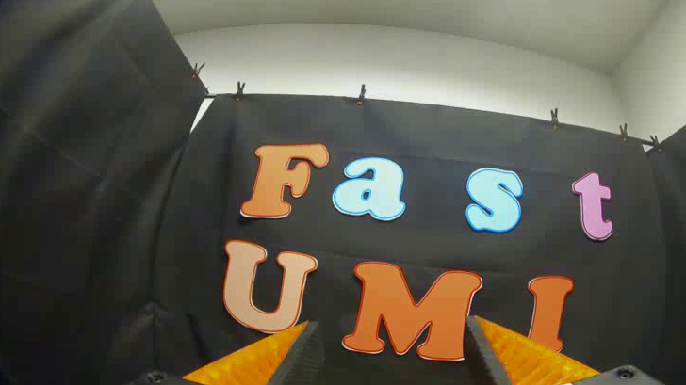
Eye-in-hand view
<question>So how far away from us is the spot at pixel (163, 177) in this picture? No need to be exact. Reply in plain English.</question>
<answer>901 mm from the camera.</answer>
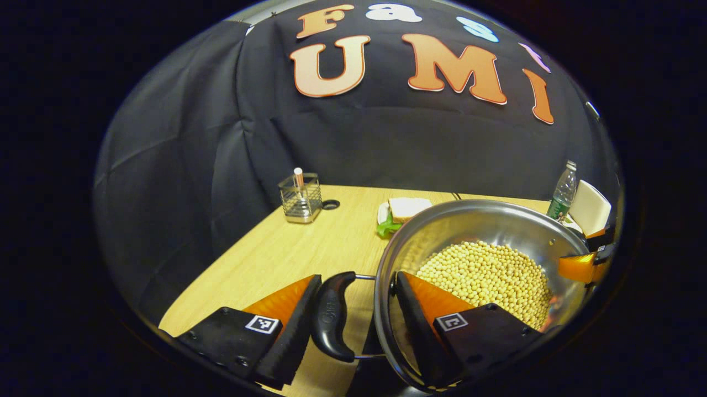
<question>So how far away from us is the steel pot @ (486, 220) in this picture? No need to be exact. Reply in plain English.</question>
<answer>191 mm from the camera.</answer>
